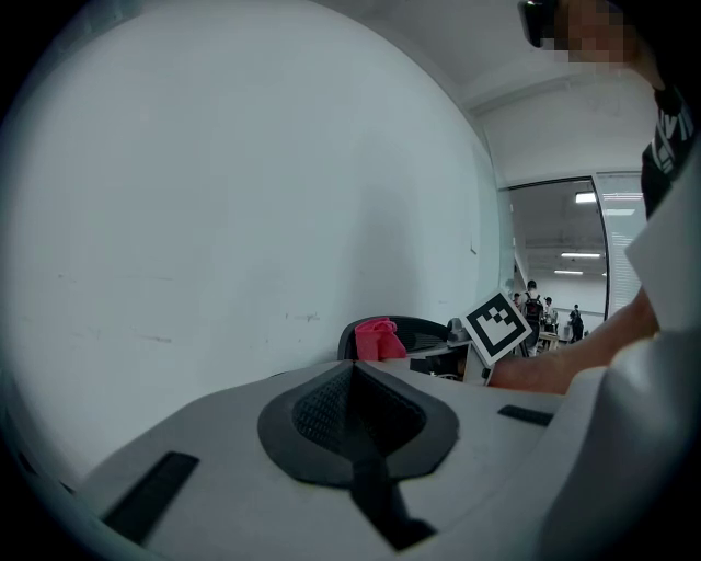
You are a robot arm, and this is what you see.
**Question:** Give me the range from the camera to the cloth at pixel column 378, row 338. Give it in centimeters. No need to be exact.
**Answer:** 21 cm.

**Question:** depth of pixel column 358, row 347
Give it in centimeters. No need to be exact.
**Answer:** 21 cm.

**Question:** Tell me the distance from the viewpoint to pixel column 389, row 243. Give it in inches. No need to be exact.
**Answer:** 17 in.

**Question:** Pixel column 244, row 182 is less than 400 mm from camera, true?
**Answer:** Yes.

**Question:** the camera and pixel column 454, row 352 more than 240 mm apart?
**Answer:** No.

